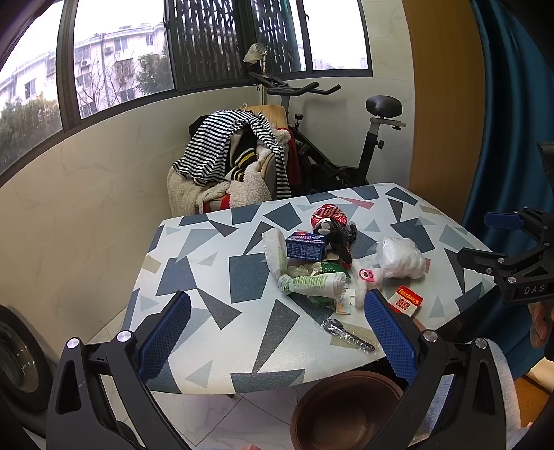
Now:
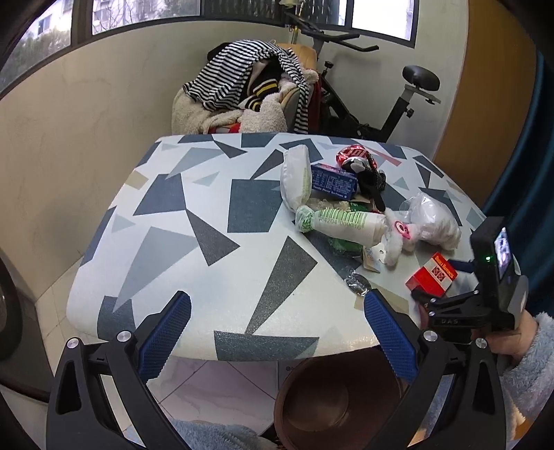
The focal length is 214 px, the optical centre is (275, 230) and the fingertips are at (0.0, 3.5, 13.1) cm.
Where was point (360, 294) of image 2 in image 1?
[334, 333]
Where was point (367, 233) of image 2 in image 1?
[329, 290]
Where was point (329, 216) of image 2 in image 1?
[300, 282]
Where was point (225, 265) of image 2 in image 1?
[232, 328]
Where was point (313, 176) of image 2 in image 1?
[289, 247]
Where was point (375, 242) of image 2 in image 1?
[338, 294]
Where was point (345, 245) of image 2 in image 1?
[318, 299]
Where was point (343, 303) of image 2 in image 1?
[321, 342]
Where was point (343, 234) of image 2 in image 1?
[313, 293]
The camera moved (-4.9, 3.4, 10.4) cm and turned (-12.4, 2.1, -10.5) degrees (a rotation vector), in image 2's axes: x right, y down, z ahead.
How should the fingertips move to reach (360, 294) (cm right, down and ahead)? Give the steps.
In image 1: (334, 333)
Lens distortion: noticeable, but triangulation still works here
Corrected for the turn = (334, 333) rotated by (12.4, -2.1, 10.5) degrees = (307, 288)
Parallax in x = 307 − 360 = -53 px
Pixels from centre = 307 − 275 = 32 px
Depth = (focal length × move right − pixels from centre × move ahead) / parallax = (214 × (-4.9) − 32 × 10.4) / (-53) = (-1048.6 − 332.8) / (-53) = -1381.4 / (-53) = 26.1 cm
Right of the camera ≈ 11.3 cm
Down from the camera ≈ 8.6 cm
Offset = (right, down, depth) − fingertips = (11.3, 8.6, 26.1) − (0.0, 3.5, 13.1) = (11.3, 5.1, 13.0) cm
Would closing now pinch that exact spot? no
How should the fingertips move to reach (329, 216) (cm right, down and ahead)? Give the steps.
In image 1: (300, 282)
Lens distortion: small
Corrected for the turn = (300, 282) rotated by (12.4, -2.1, 10.5) degrees = (286, 238)
Parallax in x = 286 − 329 = -43 px
Pixels from centre = 286 − 275 = 11 px
Depth = (focal length × move right − pixels from centre × move ahead) / parallax = (214 × (-4.9) − 11 × 10.4) / (-43) = (-1048.6 − 114.4) / (-43) = -1163 / (-43) = 27.0 cm
Right of the camera ≈ 7.0 cm
Down from the camera ≈ -1.7 cm
Offset = (right, down, depth) − fingertips = (7.0, -1.7, 27.0) − (0.0, 3.5, 13.1) = (7.0, -5.2, 13.9) cm
Would closing now pinch that exact spot? no
